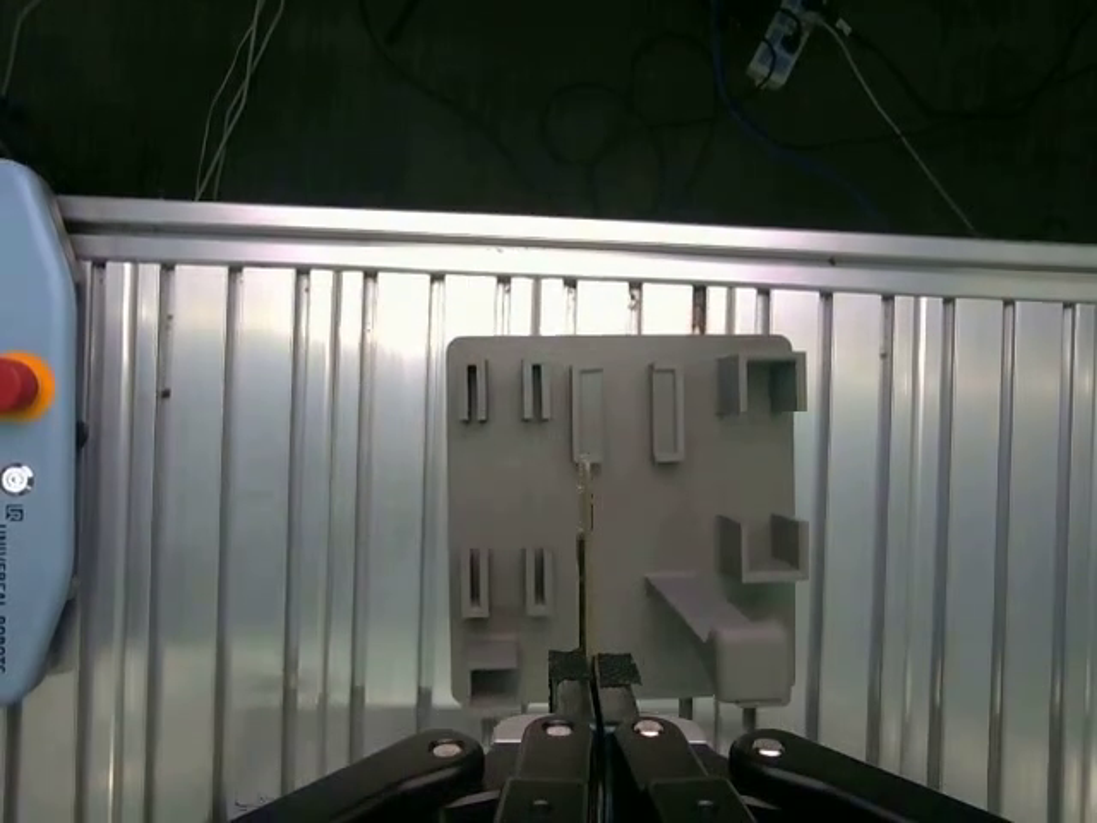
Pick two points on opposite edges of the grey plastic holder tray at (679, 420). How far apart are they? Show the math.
Physical size ≈ 19.9 cm
Opposite edges: (450, 525), (800, 521)
Apparent size = √((800 − 450)² + (525 − 521)²) = 350 px
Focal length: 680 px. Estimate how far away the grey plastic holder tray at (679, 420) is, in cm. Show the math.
Depth = focal length × physical size / apparent size = 680 × 19.9 / 350 = 38.7 cm
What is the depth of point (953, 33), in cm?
128.6
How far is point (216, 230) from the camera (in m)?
0.404
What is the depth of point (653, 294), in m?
0.414
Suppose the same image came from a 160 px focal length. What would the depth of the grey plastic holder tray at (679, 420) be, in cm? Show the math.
Depth = focal length × physical size / apparent size = 160 × 19.9 / 350 = 9.1 cm
